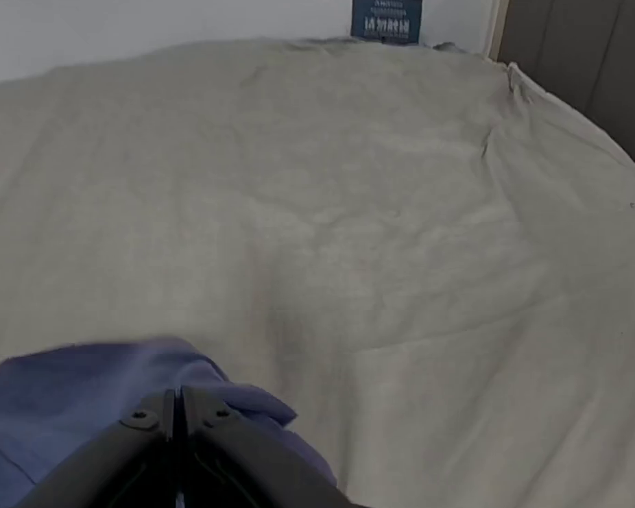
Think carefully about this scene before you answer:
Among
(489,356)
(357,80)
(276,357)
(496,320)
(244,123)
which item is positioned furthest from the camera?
(357,80)

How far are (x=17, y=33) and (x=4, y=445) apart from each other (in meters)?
0.88

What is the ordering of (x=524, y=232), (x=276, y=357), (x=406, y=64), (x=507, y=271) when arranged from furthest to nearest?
1. (x=406, y=64)
2. (x=524, y=232)
3. (x=507, y=271)
4. (x=276, y=357)

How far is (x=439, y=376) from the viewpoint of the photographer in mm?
293

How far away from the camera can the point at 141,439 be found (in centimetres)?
7.3

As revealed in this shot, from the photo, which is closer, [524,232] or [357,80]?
[524,232]

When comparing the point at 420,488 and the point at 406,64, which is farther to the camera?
the point at 406,64

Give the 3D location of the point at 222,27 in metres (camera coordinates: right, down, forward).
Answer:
(-0.178, -0.493, 0.736)

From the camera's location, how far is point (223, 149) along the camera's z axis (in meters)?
0.45

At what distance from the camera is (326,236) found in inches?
14.60

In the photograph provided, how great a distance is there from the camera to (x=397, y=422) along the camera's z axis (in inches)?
10.50

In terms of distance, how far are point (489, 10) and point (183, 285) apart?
3.225 ft

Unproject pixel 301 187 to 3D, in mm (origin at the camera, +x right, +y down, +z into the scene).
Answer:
(-16, -70, 415)

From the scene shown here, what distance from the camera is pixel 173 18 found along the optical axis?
27.22 inches

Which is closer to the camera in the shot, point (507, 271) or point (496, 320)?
point (496, 320)

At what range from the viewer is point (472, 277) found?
359 millimetres

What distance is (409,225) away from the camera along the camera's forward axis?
1.294 ft

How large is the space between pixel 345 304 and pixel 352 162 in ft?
0.64

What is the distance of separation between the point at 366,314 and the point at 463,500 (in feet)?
0.54

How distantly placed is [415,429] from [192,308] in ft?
0.64

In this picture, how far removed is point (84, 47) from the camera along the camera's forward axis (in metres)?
0.67

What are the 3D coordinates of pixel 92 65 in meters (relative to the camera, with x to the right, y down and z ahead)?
(-0.442, -0.395, 0.641)

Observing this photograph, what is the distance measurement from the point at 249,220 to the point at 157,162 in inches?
5.80
